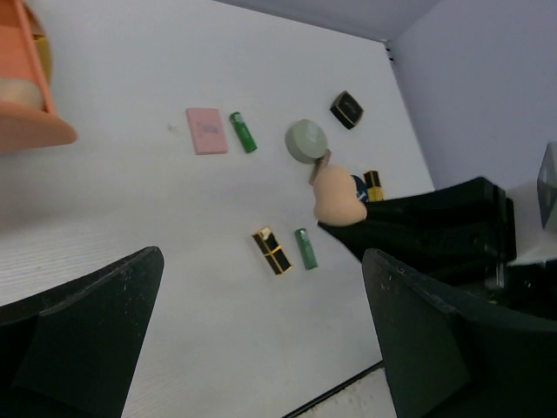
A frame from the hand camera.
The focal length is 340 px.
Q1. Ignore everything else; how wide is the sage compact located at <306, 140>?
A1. around 79 mm

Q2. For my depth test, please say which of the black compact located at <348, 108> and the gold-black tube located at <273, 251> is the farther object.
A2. the black compact

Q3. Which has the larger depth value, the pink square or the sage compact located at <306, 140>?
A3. the sage compact

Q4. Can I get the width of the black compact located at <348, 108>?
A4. around 67 mm

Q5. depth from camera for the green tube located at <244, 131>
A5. around 549 mm

